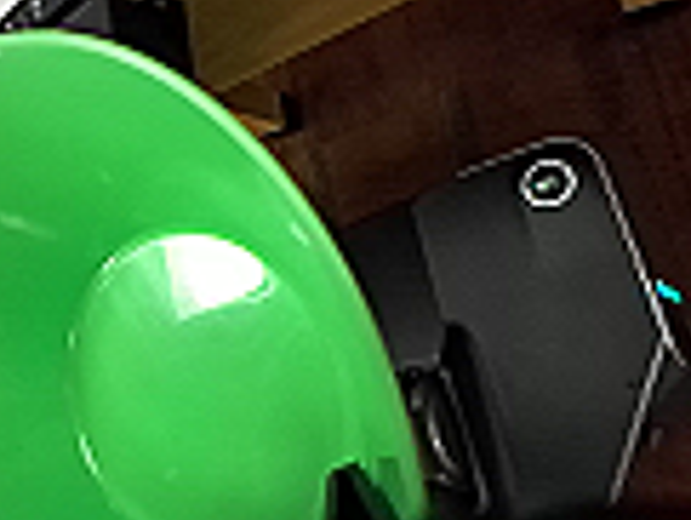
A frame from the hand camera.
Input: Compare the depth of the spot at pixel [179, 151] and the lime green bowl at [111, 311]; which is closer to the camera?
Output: the spot at pixel [179, 151]
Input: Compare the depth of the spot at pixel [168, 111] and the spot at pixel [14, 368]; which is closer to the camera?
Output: the spot at pixel [168, 111]
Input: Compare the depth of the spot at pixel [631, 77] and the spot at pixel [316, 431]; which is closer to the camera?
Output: the spot at pixel [316, 431]
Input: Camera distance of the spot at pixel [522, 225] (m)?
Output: The depth is 0.622 metres.
